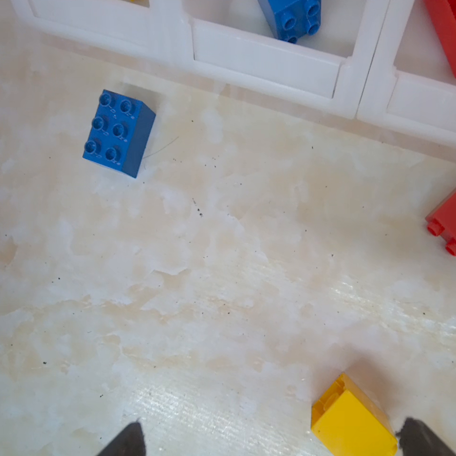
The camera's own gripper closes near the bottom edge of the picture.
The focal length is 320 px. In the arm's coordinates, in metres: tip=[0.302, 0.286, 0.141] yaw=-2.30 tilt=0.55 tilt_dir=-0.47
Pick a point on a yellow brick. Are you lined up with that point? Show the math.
Yellow brick: pixel (353, 427)
Where the gripper would land: (298, 347)
Offset right in the image: about 0.033 m
Offset up in the image: about -0.036 m
Image right, in the arm's axes = (cos(yaw), sin(yaw)) = (cos(-2.30), sin(-2.30)) = (-0.666, -0.746)
Image up, in the arm's axes = (-sin(yaw), cos(yaw)) = (0.746, -0.666)
Move = offset right * image right + offset up * image up = 0.033 * (-0.666, -0.746) + (-0.036) * (0.746, -0.666) = (-0.049, -0.001) m
Target = tip + move = (0.302, 0.286) + (-0.049, -0.001) = (0.253, 0.285) m
Distance to move = sqrt((-0.049)^2 + (-0.001)^2) = 0.049 m
Lined up (within 0.02 m)? 0.049 >= 0.02, so no
